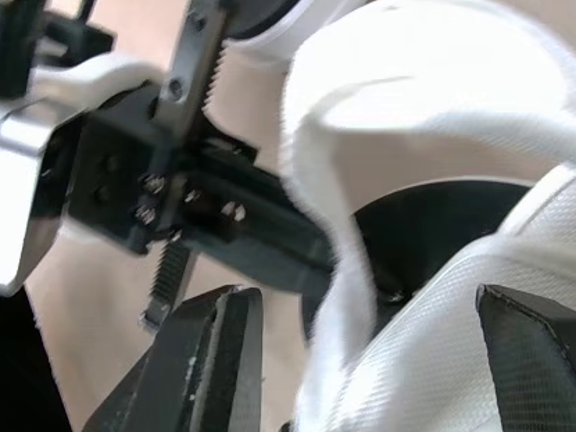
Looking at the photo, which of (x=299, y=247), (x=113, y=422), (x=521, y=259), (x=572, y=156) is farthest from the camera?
(x=299, y=247)

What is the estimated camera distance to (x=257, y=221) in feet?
0.54

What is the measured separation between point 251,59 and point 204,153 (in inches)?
3.03

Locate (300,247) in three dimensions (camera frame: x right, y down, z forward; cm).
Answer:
(0.4, 0.9, 15.5)

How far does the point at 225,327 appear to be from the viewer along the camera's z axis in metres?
0.08

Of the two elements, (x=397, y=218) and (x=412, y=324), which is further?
(x=397, y=218)

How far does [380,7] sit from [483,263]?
58mm

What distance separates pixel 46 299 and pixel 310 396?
26.3 cm

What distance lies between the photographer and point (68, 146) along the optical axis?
0.15 meters

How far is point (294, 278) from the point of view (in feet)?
0.51

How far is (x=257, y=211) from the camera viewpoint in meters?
0.17

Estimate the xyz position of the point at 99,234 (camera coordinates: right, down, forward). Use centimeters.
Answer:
(-5.6, 0.6, 16.5)

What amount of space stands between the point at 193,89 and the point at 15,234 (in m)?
0.07

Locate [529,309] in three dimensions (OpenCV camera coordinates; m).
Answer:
(0.036, 0.014, 0.079)

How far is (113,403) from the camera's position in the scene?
65 mm

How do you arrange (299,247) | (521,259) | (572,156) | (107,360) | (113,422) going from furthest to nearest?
1. (107,360)
2. (299,247)
3. (521,259)
4. (572,156)
5. (113,422)

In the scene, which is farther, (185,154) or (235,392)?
(185,154)

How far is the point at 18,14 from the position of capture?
124mm

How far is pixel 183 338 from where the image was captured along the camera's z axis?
7.3cm

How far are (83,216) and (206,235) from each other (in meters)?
0.04

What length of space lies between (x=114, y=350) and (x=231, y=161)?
15.9 centimetres

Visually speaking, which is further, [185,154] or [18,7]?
[185,154]

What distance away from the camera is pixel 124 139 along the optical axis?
159mm
